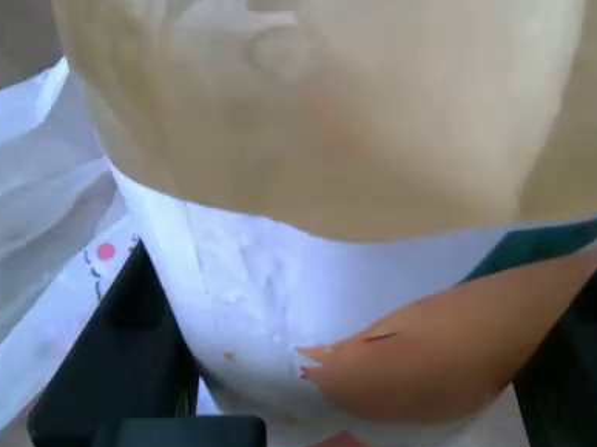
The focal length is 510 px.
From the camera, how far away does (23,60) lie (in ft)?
1.84

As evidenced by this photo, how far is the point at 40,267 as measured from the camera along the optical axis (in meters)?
0.35

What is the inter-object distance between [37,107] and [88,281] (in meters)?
0.17

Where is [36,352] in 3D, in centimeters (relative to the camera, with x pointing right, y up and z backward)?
(-12.1, -5.9, -23.3)

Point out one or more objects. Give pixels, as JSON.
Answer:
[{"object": "bottle", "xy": [406, 156]}]

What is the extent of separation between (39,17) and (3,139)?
0.37m

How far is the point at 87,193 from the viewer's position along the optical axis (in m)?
0.39

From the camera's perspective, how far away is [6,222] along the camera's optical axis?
13.83 inches

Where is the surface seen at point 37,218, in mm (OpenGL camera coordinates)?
(-191, 4, -366)

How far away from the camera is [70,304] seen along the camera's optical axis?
241 millimetres

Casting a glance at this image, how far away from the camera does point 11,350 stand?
0.23m

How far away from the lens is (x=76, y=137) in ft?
1.24

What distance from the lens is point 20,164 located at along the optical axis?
35.3cm
